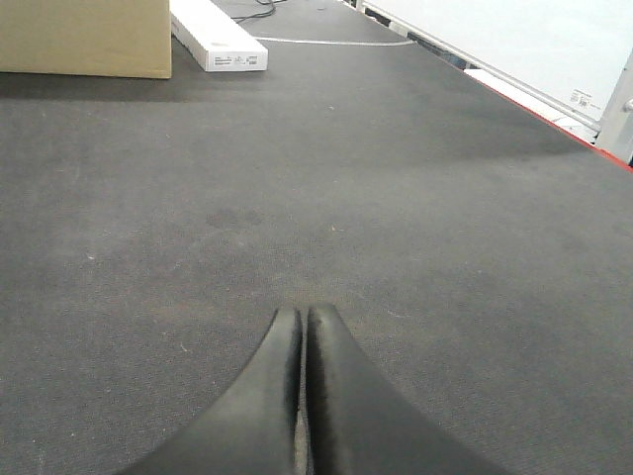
Is the point at [166, 307] more distant from the camera than 30 inches?
Options: No | Yes
=> No
Tell me how far into the scene the point at [524, 451] sits, measured from the camera.
Options: 37.4 inches | 23.9 inches | 15.3 inches | 58.5 inches
=> 15.3 inches
Please verify whether the lens is less than 30 inches from the point at [503, 341].
Options: Yes | No
=> Yes
Which sits closer to the camera, the point at [417, 51] or the point at [490, 360], in this frame?
Options: the point at [490, 360] | the point at [417, 51]
=> the point at [490, 360]
Which sits in front relative to the camera, the point at [213, 33] or the point at [504, 423]?
Options: the point at [504, 423] | the point at [213, 33]
=> the point at [504, 423]
